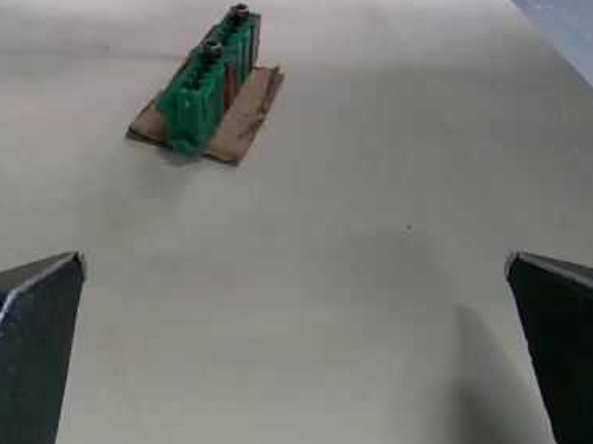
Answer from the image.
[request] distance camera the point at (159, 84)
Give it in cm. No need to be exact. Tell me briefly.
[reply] Roughly 17 cm from the viewpoint.
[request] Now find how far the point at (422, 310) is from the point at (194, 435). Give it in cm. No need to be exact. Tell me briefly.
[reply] Roughly 5 cm in a straight line.
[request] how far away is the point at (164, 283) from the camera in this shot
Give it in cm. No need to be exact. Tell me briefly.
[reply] 12 cm or so.
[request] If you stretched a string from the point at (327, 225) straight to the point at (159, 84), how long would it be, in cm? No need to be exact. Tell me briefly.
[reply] 7 cm
